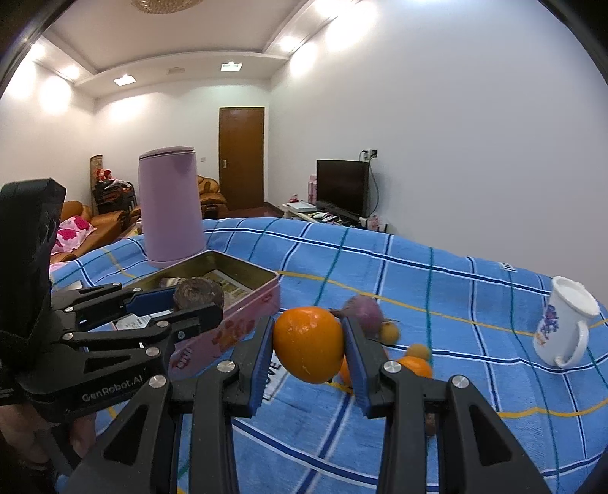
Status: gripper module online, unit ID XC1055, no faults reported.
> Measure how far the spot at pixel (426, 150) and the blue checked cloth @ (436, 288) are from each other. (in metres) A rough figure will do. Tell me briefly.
Around 1.3 metres.
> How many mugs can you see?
Just one.
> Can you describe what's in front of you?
My gripper is around an orange fruit above a blue checked cloth, with more produce, a pink box, a tall pinkish container and a white mug nearby, and a living room with a screen and a door behind.
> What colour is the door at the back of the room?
The door is brown.
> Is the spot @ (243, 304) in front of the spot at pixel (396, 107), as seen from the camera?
Yes
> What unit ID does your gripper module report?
The gripper module reports unit ID XC1055.
